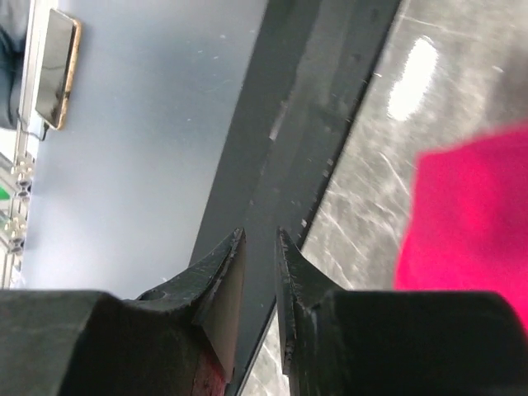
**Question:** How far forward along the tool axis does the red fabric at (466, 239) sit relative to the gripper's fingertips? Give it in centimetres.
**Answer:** 4.9 cm

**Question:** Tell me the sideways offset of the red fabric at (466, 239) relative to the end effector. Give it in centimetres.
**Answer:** 15.2 cm right

